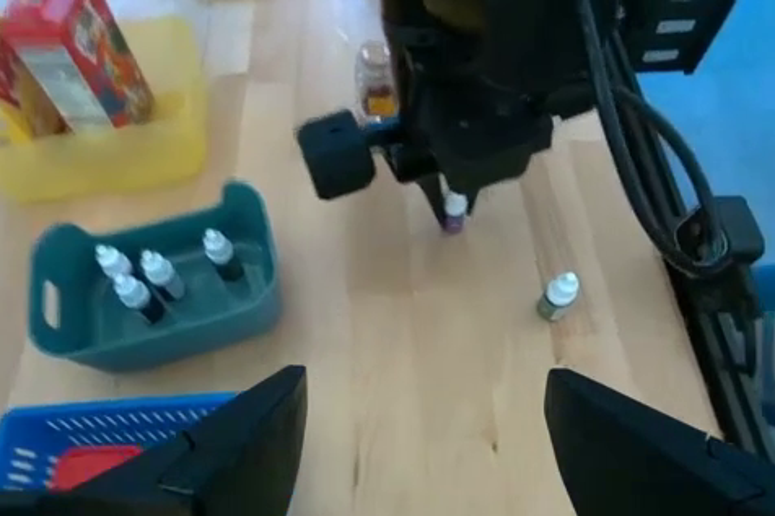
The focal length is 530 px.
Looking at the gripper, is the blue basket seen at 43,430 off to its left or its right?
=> left
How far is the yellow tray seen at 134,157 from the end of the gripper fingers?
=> 15 in
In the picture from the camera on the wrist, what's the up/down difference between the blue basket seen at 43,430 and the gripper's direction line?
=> 5 in down
